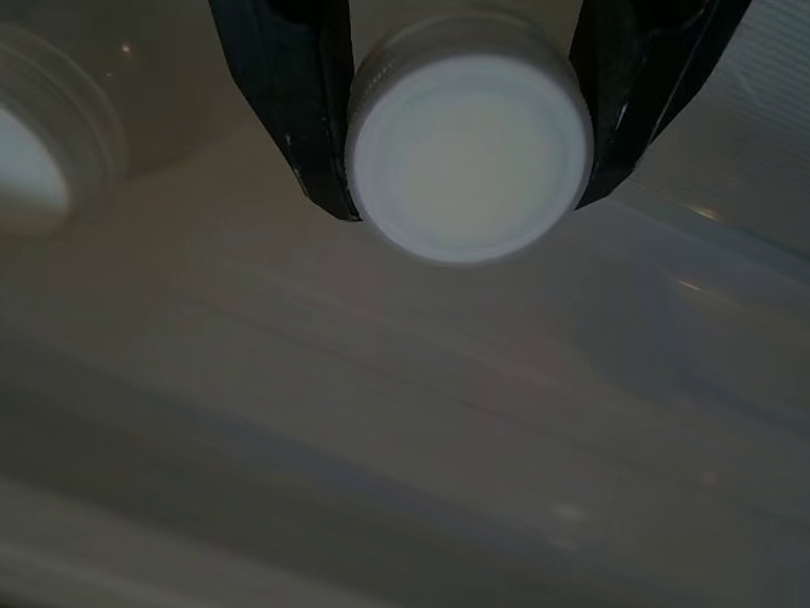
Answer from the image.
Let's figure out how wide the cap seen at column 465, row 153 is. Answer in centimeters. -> 3.3 cm
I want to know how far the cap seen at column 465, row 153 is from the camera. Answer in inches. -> 3.0 in
